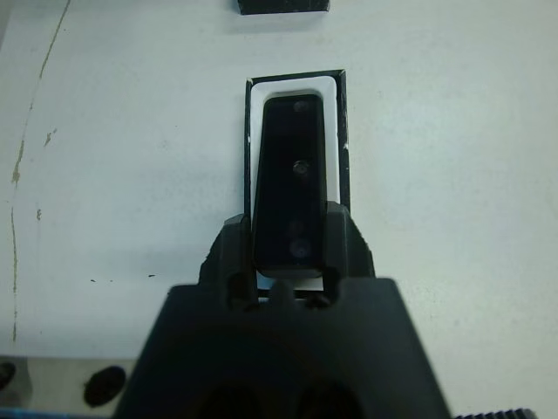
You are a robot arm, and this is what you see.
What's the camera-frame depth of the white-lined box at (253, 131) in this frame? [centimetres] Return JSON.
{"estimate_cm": 12.1}
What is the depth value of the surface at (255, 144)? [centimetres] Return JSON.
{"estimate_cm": 12.0}
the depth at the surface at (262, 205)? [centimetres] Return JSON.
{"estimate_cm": 10.8}
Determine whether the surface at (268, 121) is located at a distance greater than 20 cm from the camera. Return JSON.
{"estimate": false}
